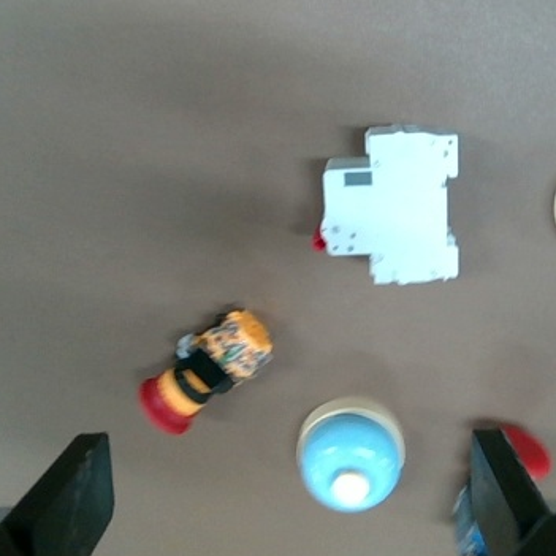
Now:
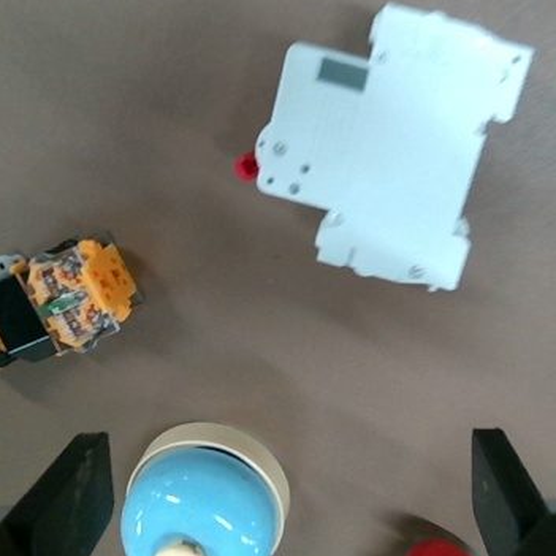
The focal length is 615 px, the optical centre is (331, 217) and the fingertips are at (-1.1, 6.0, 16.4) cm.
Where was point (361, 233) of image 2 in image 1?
[395, 261]
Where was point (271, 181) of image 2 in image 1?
[336, 248]
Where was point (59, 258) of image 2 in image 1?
[224, 328]
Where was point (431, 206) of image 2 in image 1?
[430, 234]
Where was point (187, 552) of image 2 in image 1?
[352, 476]
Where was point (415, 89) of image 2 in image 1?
[400, 174]
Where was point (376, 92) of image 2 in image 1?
[379, 182]
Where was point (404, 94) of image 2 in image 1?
[395, 178]
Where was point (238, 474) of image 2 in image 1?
[364, 424]
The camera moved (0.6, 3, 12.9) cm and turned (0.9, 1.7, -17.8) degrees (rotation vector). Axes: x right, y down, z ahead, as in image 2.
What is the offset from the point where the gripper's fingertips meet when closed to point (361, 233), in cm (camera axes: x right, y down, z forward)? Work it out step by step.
Match in image 1: (395, 261)
Lens distortion: small
With the camera's turn undone = (395, 261) rotated by (-0.9, -1.7, 17.8) degrees = (359, 285)
Parallax in y = 285 - 233 = 52 px
Pixels from centre = 285 - 217 = 68 px
Depth = (focal length * move down - pixels from centre * move ahead) / parallax = (615 * 3 - 68 * 12.9) / 52 = (1845 - 877.2) / 52 = 967.8 / 52 = 18.6 cm
Right of the camera = (x - centre x) * depth / focal length = (361 - 331) * 18.6 / 615 = 0.9 cm
Down from the camera = (y - centre y) * depth / focal length = (233 - 217) * 18.6 / 615 = 0.5 cm
Offset = (right, down, depth) - fingertips = (0.9, 0.5, 18.6) - (-1.1, 6.0, 16.4) = (2.0, -5.5, 2.2) cm
If I closed now, would that point be between the fingertips? no
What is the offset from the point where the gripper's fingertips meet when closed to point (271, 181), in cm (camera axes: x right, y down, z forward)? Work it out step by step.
Match in image 1: (336, 248)
Lens distortion: small
With the camera's turn undone = (336, 248) rotated by (-0.9, -1.7, 17.8) degrees = (307, 255)
Parallax in y = 255 - 181 = 74 px
Pixels from centre = 255 - 217 = 38 px
Depth = (focal length * move down - pixels from centre * move ahead) / parallax = (615 * 3 - 38 * 12.9) / 74 = (1845 - 490.2) / 74 = 1354.8 / 74 = 18.3 cm
Right of the camera = (x - centre x) * depth / focal length = (271 - 331) * 18.3 / 615 = -1.8 cm
Down from the camera = (y - centre y) * depth / focal length = (181 - 217) * 18.3 / 615 = -1.1 cm
Offset = (right, down, depth) - fingertips = (-1.8, -1.1, 18.3) - (-1.1, 6.0, 16.4) = (-0.7, -7.1, 1.9) cm
If I closed now, would that point be between the fingertips? no
